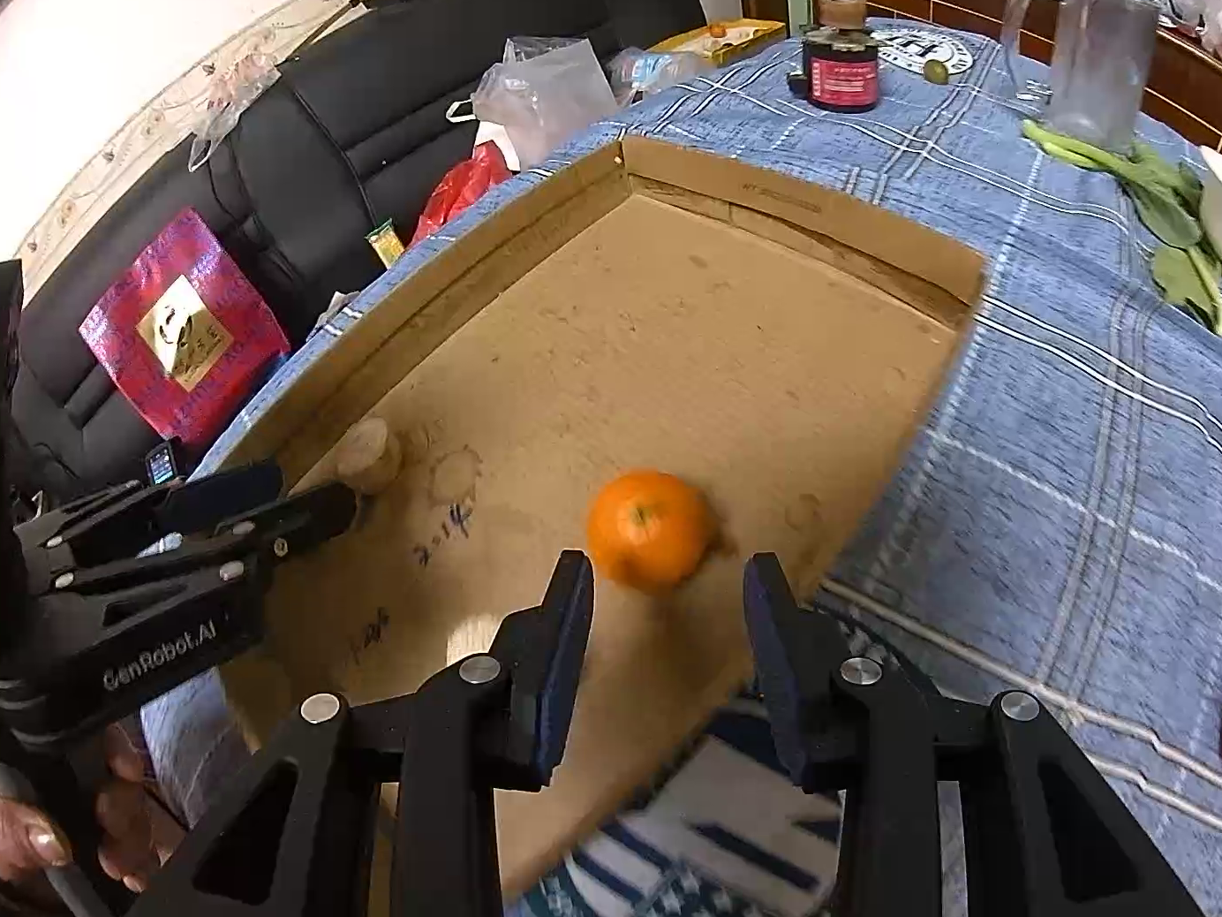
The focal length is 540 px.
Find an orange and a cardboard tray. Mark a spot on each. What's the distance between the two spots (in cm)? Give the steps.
Orange: pixel (650, 531), depth ≈ 14.8 cm
Cardboard tray: pixel (758, 336), depth ≈ 21.8 cm
Offset in the image plane ≈ 7.8 cm
Depth offset = 21.8 − 14.8 = 7.0 cm
Total distance = √(offset in the image plane² + depth offset²) = √(7.8² + 7.0²) = 10.5 cm
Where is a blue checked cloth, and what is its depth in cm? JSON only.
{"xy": [1061, 539], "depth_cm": 15.1}
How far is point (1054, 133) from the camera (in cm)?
28.0
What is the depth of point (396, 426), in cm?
22.2
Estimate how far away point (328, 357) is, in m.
0.208
